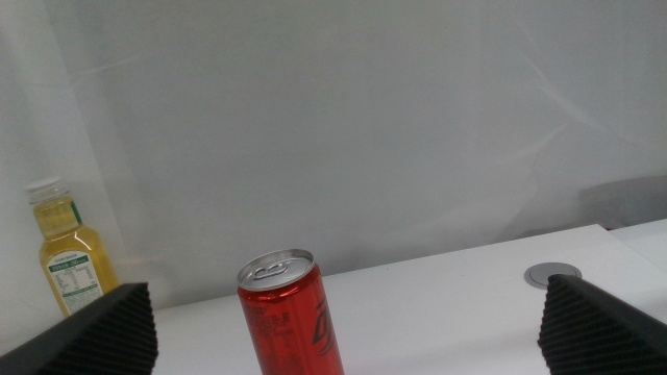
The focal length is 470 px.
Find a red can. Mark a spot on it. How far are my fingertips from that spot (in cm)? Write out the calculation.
Where the fingertips would meet: pixel (356, 317), depth ≈ 11.9 cm
Red can: pixel (281, 288), depth ≈ 29.4 cm
Forward = object depth - fingertip depth = 29.4 - 11.9 = 17.5 cm
Right of the fingertips ≈ -3.6 cm
Down from the fingertips ≈ 2.9 cm
Total distance = sqrt(forward^2 + right^2 + down^2) = sqrt(17.5^2 + (-3.6)^2 + 2.9^2) = 18.1 cm
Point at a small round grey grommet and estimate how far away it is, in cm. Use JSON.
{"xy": [538, 274], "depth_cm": 52.1}
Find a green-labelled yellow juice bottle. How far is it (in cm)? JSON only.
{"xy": [77, 267], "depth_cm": 53.8}
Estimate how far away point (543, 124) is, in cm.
60.4
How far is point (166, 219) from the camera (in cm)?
60.4
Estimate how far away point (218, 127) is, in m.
0.573
